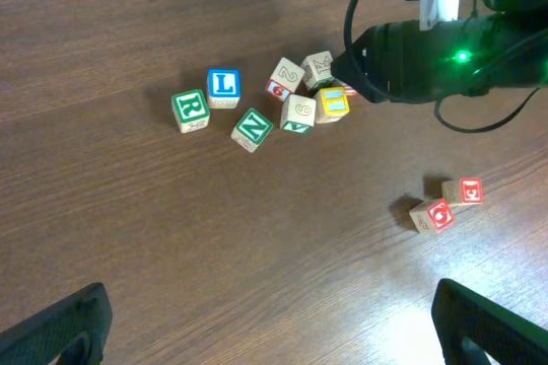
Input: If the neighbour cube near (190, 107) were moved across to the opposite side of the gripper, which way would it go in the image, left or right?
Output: Right
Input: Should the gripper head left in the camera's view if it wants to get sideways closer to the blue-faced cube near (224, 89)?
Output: Yes
